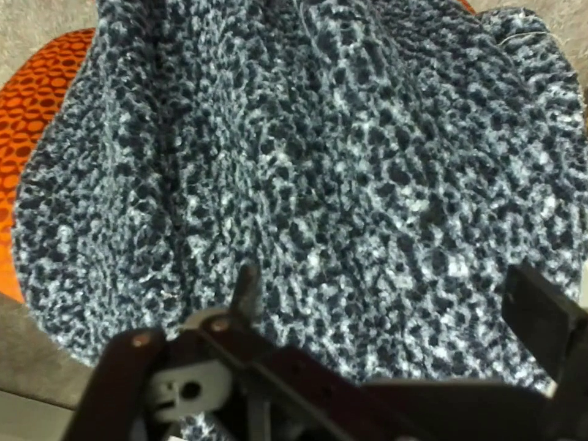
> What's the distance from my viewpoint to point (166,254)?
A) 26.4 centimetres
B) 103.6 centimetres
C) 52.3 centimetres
A
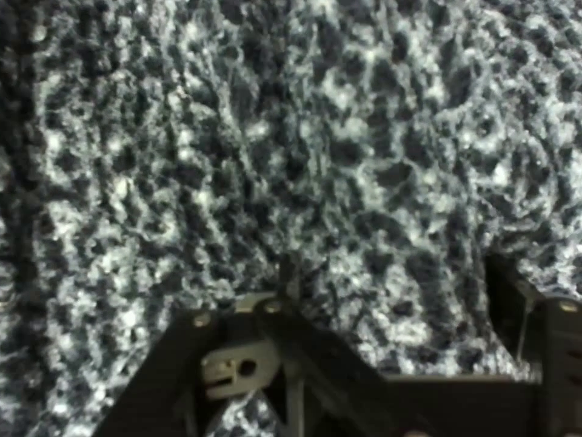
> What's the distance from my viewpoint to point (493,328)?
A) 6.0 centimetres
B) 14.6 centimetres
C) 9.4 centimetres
B
